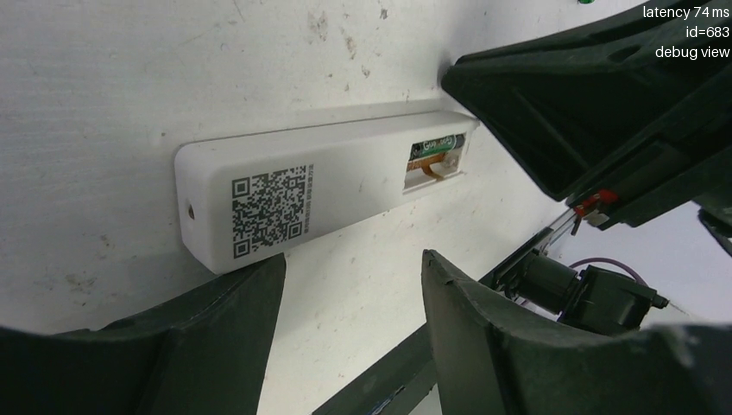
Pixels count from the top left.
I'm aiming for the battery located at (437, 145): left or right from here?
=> Right
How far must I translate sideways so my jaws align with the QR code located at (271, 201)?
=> 2.2cm left
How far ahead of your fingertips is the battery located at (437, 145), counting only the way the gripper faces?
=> 5.3cm
